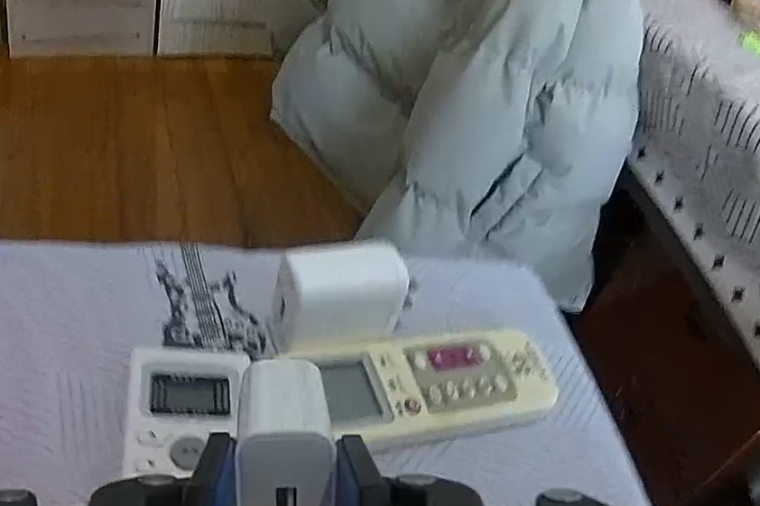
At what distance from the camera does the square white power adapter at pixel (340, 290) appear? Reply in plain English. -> Its depth is about 30.0 cm.
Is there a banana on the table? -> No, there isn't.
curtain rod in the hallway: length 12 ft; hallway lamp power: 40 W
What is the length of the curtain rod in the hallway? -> 12 ft
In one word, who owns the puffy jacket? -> Unknown
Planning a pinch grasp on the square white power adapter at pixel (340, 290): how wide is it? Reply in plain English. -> I'd estimate 6.3 cm.
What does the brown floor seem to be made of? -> It seems to be made of wood.
